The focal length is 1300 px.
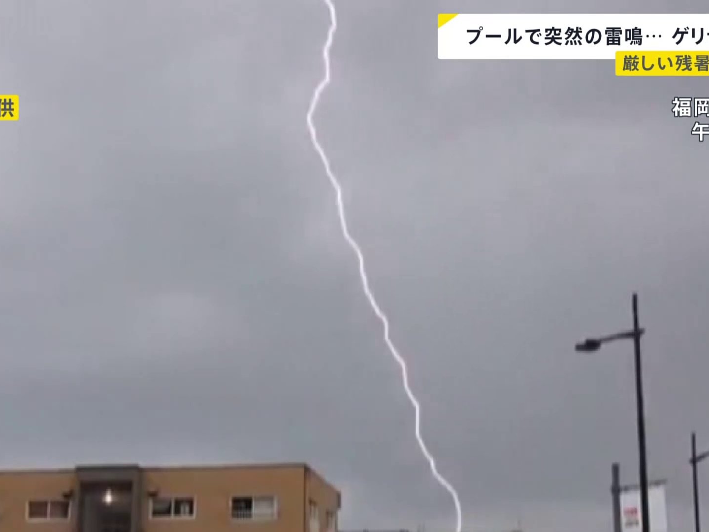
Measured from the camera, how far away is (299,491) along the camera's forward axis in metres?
51.4

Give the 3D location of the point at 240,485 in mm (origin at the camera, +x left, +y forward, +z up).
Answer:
(4538, 51704, -8738)

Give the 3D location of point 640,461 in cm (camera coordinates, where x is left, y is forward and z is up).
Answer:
(-596, 2701, -408)

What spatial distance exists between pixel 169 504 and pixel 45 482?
17.0ft

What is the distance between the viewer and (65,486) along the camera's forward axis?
5211 cm

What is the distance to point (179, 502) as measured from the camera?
51.9 metres

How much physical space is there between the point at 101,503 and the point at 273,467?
7.04 m

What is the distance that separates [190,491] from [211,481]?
952 mm

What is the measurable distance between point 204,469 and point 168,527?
265 cm

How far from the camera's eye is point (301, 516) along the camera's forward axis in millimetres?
51101

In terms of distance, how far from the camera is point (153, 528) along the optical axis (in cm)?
5156

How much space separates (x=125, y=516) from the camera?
170 feet

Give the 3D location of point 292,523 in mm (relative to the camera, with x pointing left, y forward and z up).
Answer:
(2446, 50977, -10105)

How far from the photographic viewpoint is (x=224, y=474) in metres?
51.9

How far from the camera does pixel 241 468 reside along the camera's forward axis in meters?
51.8

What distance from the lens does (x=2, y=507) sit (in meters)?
52.2

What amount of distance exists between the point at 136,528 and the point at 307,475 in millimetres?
7041

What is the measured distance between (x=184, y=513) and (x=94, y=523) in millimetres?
3644
